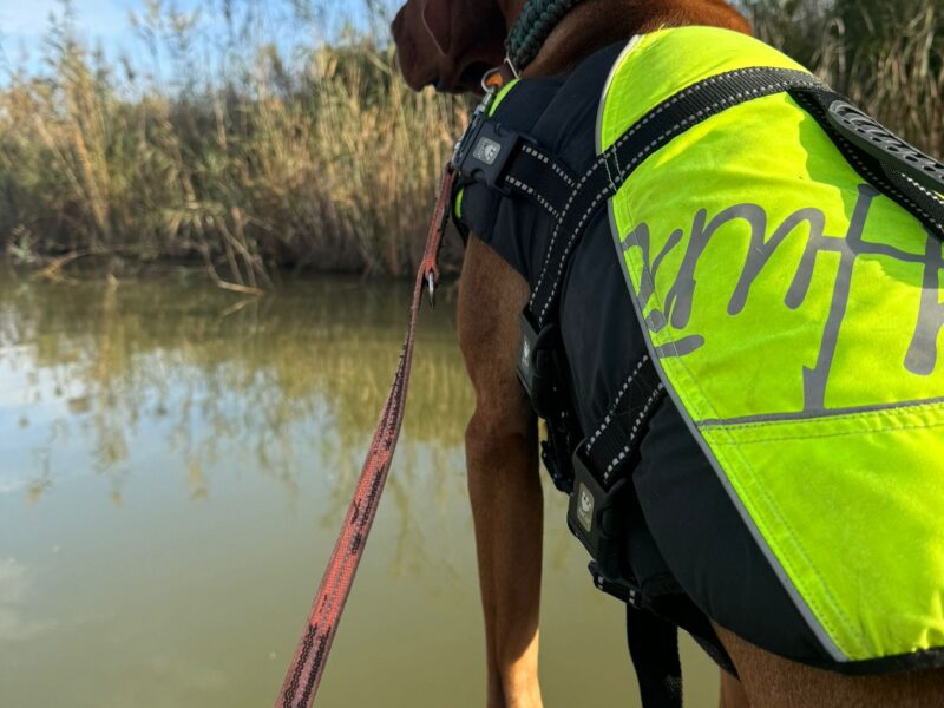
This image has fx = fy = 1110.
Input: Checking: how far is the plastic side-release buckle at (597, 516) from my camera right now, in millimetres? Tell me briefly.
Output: The depth of the plastic side-release buckle at (597, 516) is 557 millimetres.
